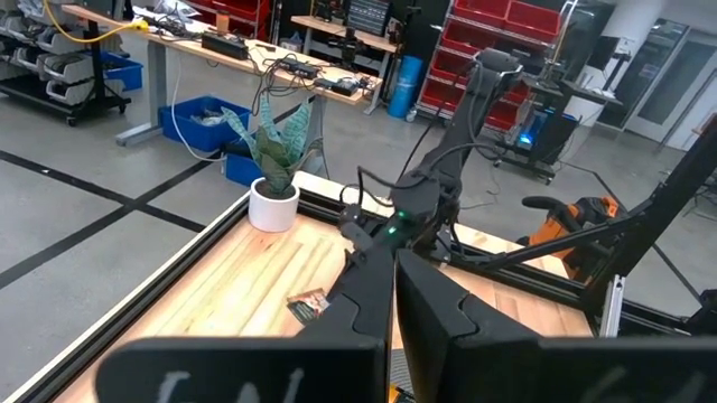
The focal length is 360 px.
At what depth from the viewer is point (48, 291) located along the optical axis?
4.681 ft

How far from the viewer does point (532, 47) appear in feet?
12.728

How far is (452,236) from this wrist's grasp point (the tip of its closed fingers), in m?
0.723

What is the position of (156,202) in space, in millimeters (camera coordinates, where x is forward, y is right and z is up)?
(2068, -1178, 16)

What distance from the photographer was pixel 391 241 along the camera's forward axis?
53.1 centimetres

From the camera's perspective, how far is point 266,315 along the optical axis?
1.796 ft

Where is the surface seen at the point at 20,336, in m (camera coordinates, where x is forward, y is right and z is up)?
(1.257, -1.192, -0.460)

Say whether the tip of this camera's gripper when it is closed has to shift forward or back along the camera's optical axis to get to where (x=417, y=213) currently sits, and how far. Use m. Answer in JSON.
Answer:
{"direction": "forward", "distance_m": 0.372}

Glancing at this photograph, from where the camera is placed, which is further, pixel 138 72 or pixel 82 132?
pixel 138 72

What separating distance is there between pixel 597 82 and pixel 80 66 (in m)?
4.425

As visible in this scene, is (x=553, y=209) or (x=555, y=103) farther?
(x=555, y=103)

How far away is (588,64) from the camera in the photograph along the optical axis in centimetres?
353.1

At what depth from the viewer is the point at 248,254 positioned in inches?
25.54

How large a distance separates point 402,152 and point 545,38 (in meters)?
2.000

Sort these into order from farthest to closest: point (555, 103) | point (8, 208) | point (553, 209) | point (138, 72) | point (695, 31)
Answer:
point (695, 31) > point (555, 103) > point (138, 72) > point (553, 209) > point (8, 208)

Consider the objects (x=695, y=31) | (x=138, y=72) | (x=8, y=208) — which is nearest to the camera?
(x=8, y=208)

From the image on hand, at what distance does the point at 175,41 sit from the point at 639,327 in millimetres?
2405

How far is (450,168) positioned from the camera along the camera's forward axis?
576mm

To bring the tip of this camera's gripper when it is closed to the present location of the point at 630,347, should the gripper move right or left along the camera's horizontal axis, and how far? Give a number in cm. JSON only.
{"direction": "right", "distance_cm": 1.6}

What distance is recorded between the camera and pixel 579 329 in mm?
701

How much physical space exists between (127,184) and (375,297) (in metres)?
2.505

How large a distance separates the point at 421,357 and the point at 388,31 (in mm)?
4942

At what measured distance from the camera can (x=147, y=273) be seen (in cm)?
161.7

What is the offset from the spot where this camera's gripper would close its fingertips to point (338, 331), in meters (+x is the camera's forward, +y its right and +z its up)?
(-0.049, -0.014, -0.002)

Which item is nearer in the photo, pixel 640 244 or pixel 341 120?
pixel 640 244

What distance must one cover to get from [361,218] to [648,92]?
17.673ft

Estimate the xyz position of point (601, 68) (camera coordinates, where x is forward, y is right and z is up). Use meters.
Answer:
(3.494, 2.332, 1.326)
